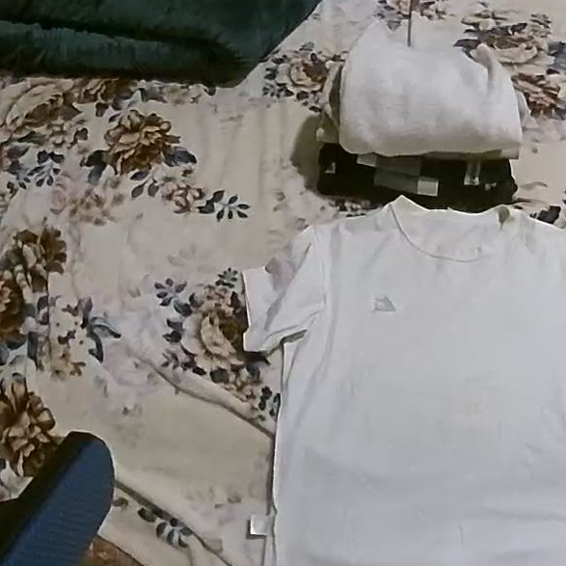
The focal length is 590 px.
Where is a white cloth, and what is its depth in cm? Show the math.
Pixel: (405, 102)
Endpoints: (340, 88), (515, 93)
Size in the image = √((515 − 340)² + (93 − 88)²) = 175 px
True size ≈ 25.0 cm
Distance from the camera = focal length × true size / size in the image = 590 × 25.0 / 175 = 84.3 cm
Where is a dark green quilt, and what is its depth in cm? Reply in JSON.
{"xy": [196, 11], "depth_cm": 103.8}
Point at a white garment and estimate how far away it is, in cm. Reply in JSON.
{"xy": [447, 416], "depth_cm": 72.0}
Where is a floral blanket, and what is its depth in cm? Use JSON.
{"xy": [46, 255], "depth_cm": 85.5}
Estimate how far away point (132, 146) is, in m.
0.995
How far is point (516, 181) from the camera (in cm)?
95.1
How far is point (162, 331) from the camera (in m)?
0.789
